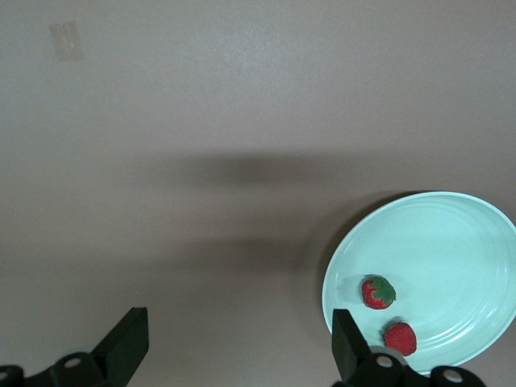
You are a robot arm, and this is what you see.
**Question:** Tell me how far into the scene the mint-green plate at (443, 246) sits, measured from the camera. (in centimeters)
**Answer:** Roughly 30.8 cm.

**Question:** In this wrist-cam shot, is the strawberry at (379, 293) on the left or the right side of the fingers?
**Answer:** Right.

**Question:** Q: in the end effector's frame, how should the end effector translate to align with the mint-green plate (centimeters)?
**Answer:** Right: 19.2 cm, then up: 0.1 cm.

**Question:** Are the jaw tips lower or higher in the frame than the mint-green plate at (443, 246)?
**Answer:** Lower.

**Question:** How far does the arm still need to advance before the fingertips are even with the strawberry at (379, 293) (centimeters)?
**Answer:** Roughly 12.6 cm.

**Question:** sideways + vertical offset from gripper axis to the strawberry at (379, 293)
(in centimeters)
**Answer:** Right: 12.2 cm, then down: 4.0 cm.

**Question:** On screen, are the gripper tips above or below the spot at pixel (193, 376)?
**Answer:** Above.

